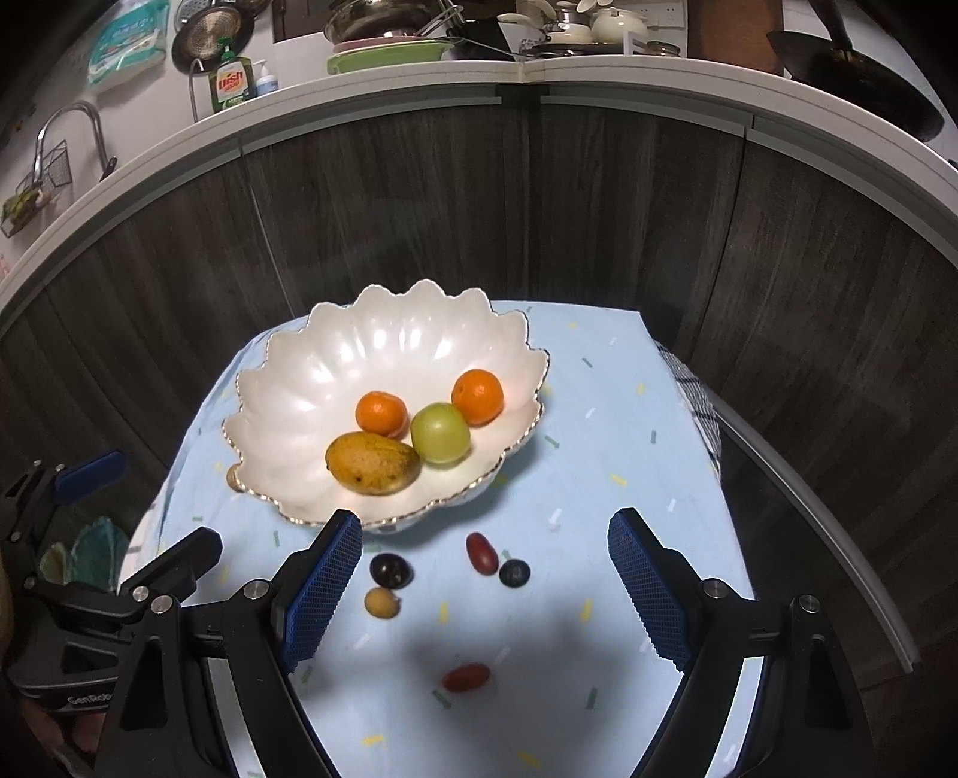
From the camera's viewpoint, the closer of the white scalloped bowl and the red date is the red date.
Measured in 3D, the distance from the red date seen at (482, 553) to the dark grape seen at (390, 570) is 2.5 inches.
The distance from the camera to the dark grape is 8.9 inches.
Checking the blueberry against the green fruit, the one with less depth is the blueberry.
In this image, the depth of the red cherry tomato is roughly 7.2 inches.
The z-distance from the camera to the yellow mango is 10.5 inches.
To fit around the green fruit, the fingers should spread 1.8 inches.
